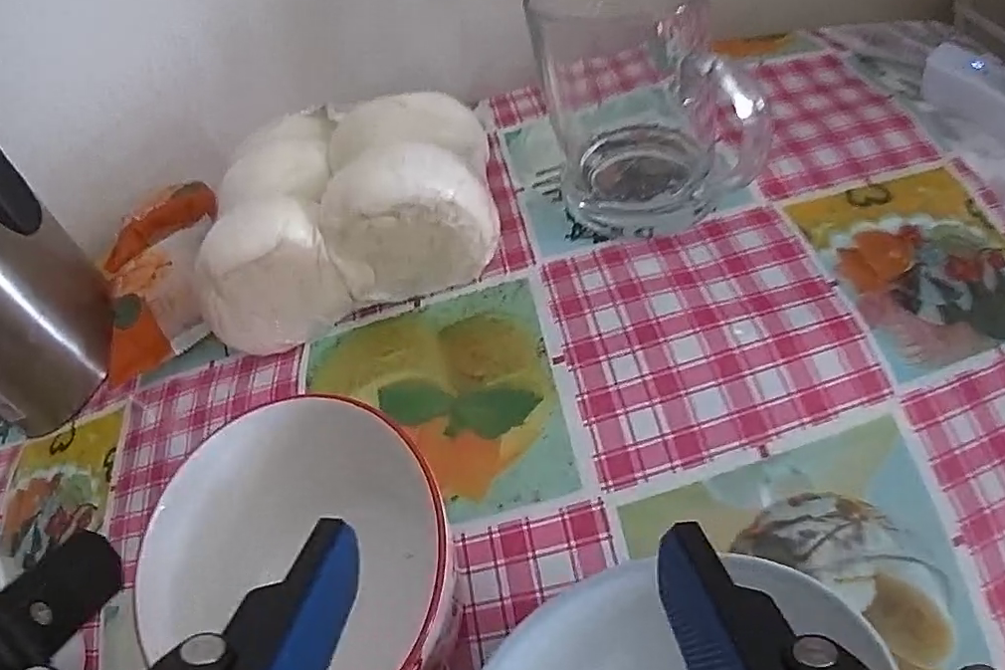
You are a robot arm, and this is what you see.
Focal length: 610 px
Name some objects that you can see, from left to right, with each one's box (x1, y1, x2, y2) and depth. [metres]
orange plastic bag: [101, 181, 217, 385], 0.316 m
white bread bun: [195, 196, 353, 353], 0.261 m
white bread bun: [318, 141, 500, 303], 0.253 m
white bread bun: [329, 92, 488, 181], 0.279 m

